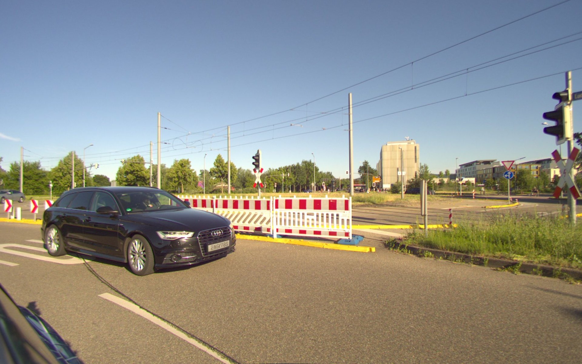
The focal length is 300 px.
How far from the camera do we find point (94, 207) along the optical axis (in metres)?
6.68

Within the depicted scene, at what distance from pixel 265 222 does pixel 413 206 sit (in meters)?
10.5

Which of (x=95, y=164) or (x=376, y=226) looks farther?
(x=95, y=164)

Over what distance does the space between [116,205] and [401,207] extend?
13989mm

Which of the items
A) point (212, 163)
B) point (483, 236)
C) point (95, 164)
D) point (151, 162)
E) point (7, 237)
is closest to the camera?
point (483, 236)

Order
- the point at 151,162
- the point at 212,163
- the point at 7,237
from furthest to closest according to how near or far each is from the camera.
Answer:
1. the point at 212,163
2. the point at 151,162
3. the point at 7,237

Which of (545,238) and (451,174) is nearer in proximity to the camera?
(545,238)

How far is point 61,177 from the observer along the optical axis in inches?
2581

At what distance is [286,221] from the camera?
1096 centimetres

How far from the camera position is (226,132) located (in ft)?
123

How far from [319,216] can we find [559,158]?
7472 mm

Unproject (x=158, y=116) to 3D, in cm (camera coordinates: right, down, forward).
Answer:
(-1309, -640, 3082)

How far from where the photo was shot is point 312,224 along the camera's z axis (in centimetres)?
936

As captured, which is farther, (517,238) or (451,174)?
(451,174)

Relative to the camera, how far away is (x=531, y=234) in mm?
5361

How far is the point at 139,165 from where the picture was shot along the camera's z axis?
6769 cm

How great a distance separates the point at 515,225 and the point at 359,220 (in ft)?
16.1

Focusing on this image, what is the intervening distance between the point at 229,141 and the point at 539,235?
3470 centimetres

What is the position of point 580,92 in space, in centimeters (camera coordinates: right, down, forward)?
(711, -207, 733)

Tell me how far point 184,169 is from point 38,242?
227 ft

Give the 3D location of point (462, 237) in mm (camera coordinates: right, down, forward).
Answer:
(3446, 1065, 5913)

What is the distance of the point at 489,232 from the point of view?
6196 millimetres

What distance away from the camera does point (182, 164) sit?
244ft
